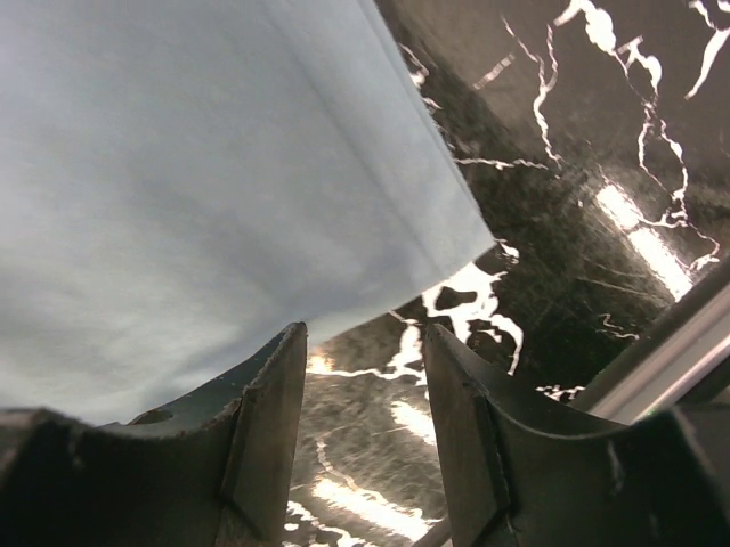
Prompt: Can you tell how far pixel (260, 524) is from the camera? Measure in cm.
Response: approx. 8.9 cm

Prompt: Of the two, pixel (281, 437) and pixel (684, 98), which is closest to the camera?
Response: pixel (281, 437)

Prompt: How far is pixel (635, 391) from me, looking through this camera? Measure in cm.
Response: approx. 22.4 cm

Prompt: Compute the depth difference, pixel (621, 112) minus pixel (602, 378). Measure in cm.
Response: approx. -5.4 cm

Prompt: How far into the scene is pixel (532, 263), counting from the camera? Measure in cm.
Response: approx. 17.3 cm

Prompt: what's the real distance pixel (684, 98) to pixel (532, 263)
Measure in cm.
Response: approx. 7.9 cm

